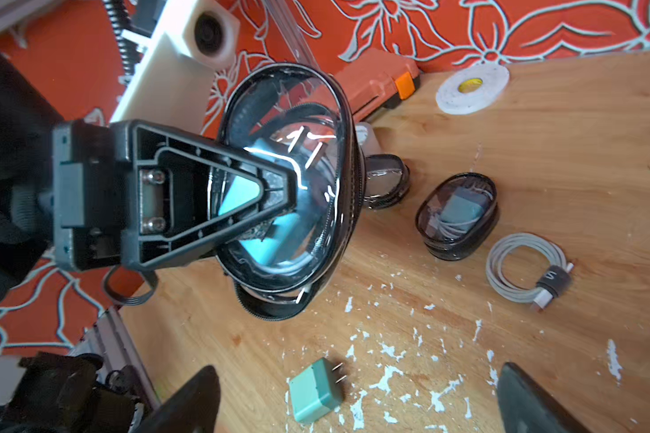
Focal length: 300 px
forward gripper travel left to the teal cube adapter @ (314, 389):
0.129 meters.
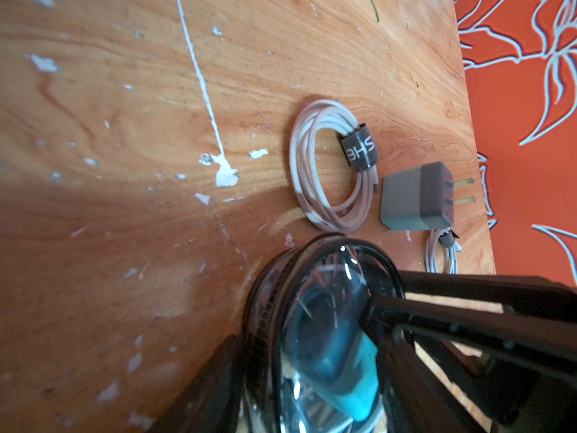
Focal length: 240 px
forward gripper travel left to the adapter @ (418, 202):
0.091 meters.
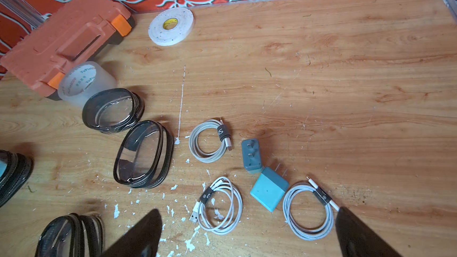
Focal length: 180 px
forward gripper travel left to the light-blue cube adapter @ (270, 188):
0.123 meters.
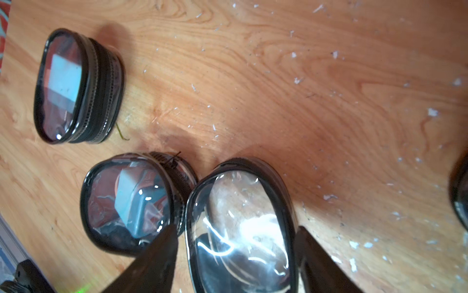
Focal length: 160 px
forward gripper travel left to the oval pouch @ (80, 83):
0.088 meters.
